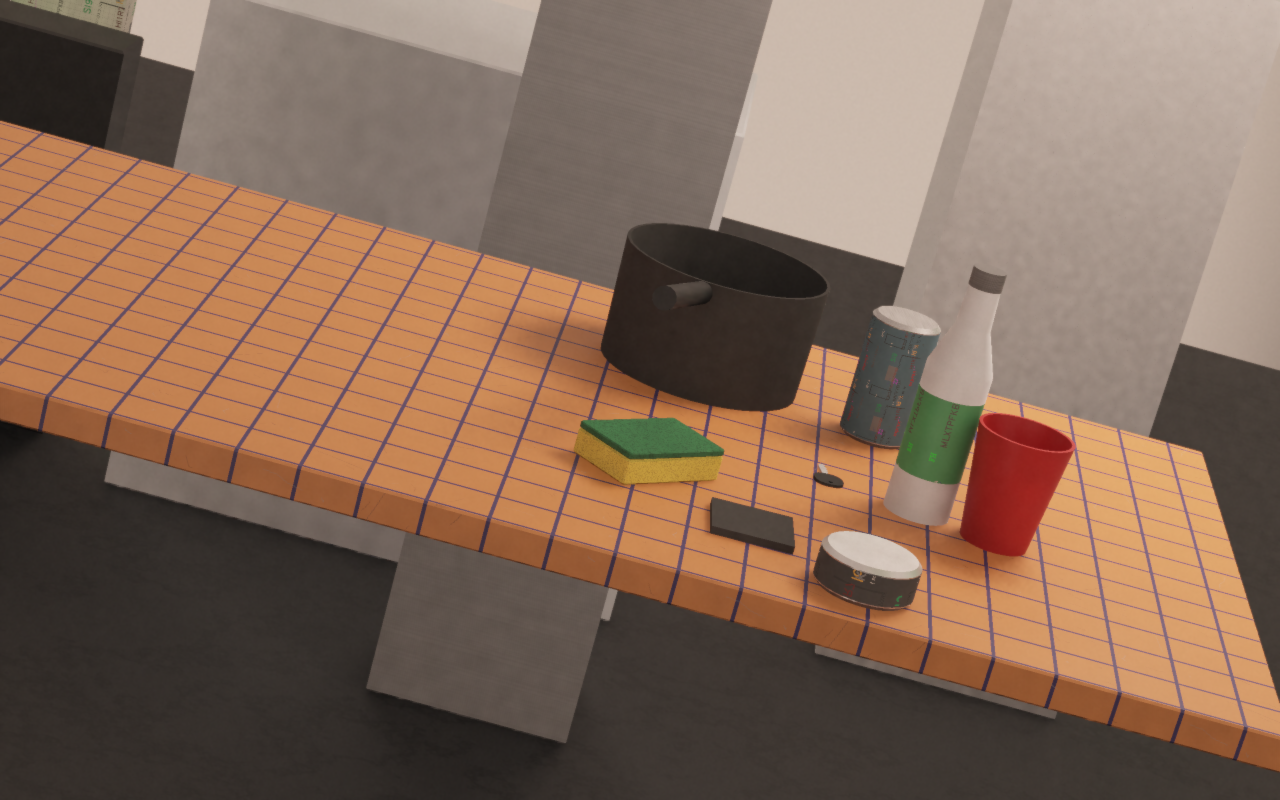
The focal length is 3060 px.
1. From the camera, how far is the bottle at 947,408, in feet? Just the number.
8.7
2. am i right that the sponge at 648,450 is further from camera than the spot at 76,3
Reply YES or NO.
NO
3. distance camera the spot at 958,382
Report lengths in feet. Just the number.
8.7
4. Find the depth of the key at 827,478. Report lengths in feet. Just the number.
9.0
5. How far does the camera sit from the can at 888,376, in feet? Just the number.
9.3
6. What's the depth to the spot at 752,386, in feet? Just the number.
9.4
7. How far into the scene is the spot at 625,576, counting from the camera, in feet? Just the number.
8.0
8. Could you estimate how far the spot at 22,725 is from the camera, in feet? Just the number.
12.7
